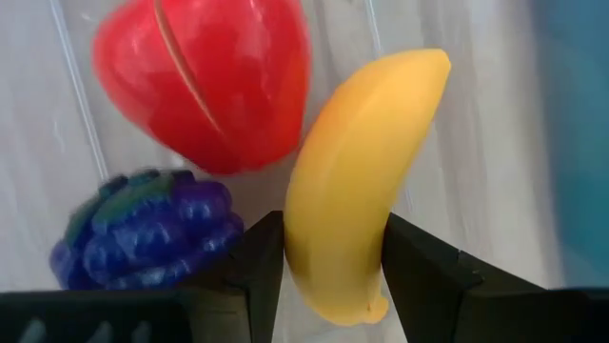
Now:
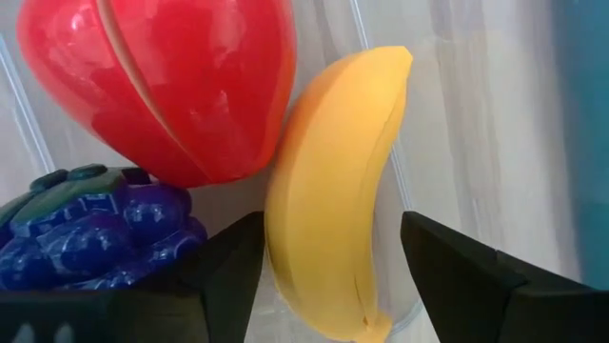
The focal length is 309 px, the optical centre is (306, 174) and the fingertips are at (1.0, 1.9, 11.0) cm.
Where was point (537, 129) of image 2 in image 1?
[518, 126]
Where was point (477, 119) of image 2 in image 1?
[464, 119]
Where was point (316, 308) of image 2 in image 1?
[325, 295]
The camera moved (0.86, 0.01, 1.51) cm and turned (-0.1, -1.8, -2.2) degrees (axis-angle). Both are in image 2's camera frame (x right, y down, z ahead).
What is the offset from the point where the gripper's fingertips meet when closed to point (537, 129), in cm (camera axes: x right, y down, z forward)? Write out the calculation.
In image 1: (518, 126)
Lens distortion: small
Without the rotation = (518, 126) rotated by (0.1, 1.8, 2.2) degrees = (534, 133)
Shift in y = 133 − 129 = 4 px, too small to triangulate
Estimated depth ≈ 13.5 cm
Right of the camera = (x − centre x) × depth / focal length = (537 − 306) × 13.5 / 309 = 10.1 cm
Down from the camera = (y − centre y) × depth / focal length = (129 − 174) × 13.5 / 309 = -2.0 cm
From the fingertips = (right, down, depth) − fingertips = (10.1, -2.0, 13.5) − (1.0, 1.9, 11.0) = (9.1, -3.9, 2.5) cm
Between the fingers? no
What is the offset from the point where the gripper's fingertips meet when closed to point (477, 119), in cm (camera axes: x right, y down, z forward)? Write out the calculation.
In image 1: (464, 119)
Lens distortion: small
Without the rotation = (464, 119) rotated by (0.1, 1.8, 2.2) degrees = (479, 124)
Shift in y = 124 − 119 = 5 px, too small to triangulate
Estimated depth ≈ 13.0 cm
Right of the camera = (x − centre x) × depth / focal length = (477 − 306) × 13.0 / 309 = 7.2 cm
Down from the camera = (y − centre y) × depth / focal length = (119 − 174) × 13.0 / 309 = -2.3 cm
From the fingertips = (right, down, depth) − fingertips = (7.2, -2.3, 13.0) − (1.0, 1.9, 11.0) = (6.2, -4.2, 2.0) cm
Between the fingers? no
